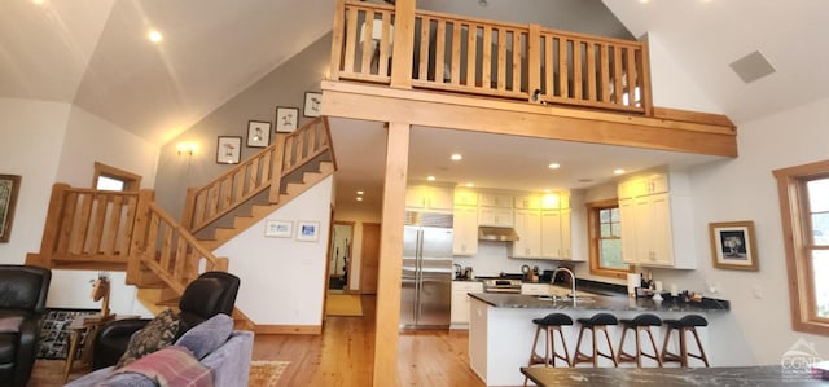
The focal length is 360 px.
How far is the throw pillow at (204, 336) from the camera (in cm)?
201.8
